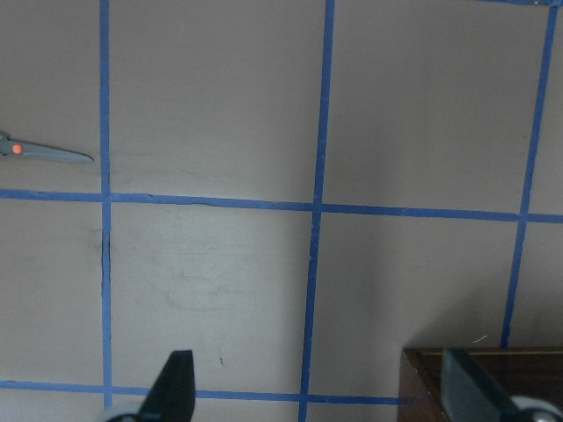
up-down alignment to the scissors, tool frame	Up 99 millimetres
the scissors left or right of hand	Left
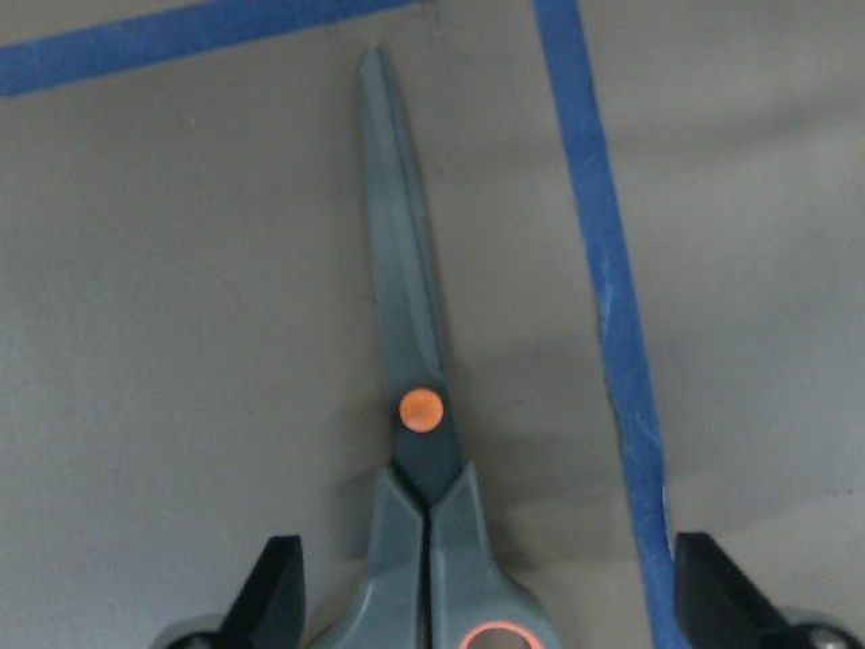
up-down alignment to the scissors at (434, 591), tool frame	Down 7 millimetres
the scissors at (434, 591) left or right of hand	Left
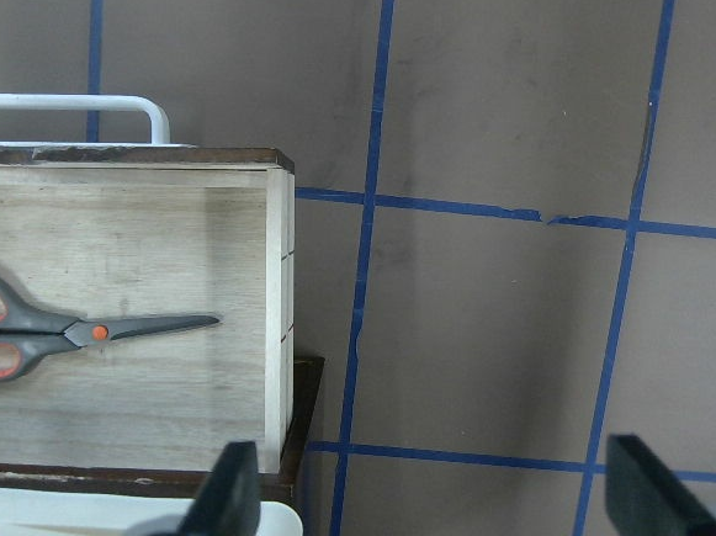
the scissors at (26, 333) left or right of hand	Left
